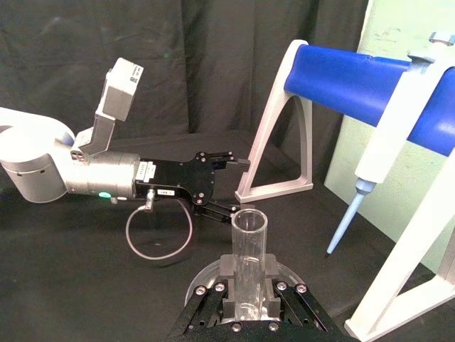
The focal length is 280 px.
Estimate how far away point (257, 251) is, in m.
0.133
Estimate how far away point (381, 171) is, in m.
0.266
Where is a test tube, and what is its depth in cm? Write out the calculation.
Pixel: (249, 221)
Edge pixels: (234, 264), (264, 264)
Size in pixels = 264 - 234 = 30 px
True size ≈ 1.5 cm
Depth = focal length * true size / size in pixels = 280 * 1.5 / 30 = 14.0 cm
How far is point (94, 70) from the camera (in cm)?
66.0
